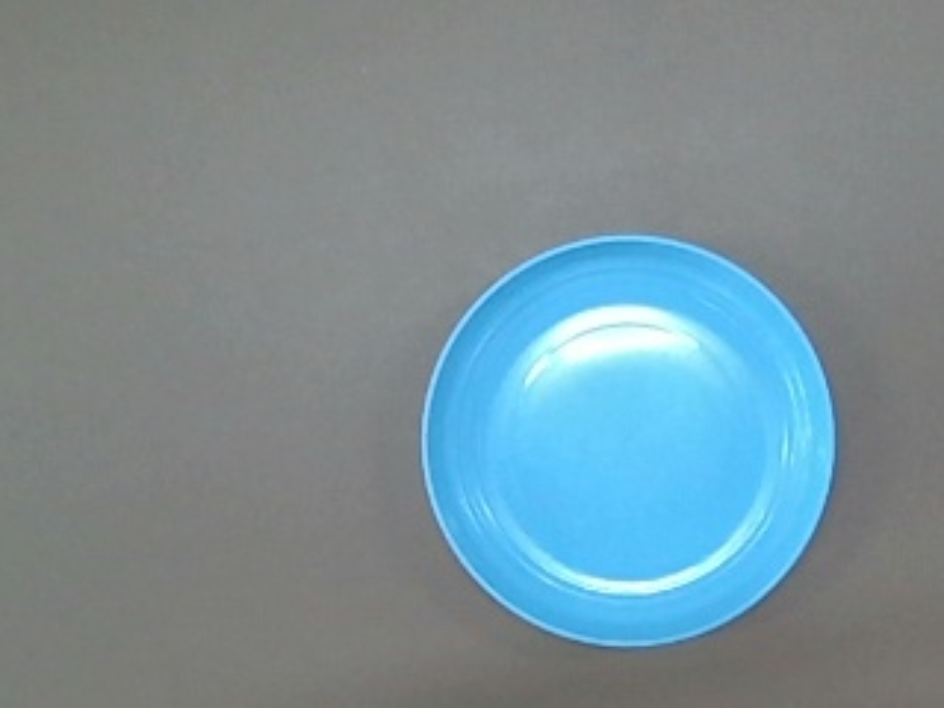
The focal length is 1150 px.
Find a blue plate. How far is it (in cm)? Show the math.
Pixel: (632, 443)
Edge pixels: (420, 442), (836, 442)
Span in pixels = 836 − 420 = 416 px
Real span ≈ 19.9 cm
Distance = focal length × real span / span in pixels = 1150 × 19.9 / 416 = 55.0 cm
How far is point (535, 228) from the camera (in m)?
0.560
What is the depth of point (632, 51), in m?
0.551
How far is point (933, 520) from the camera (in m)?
0.577
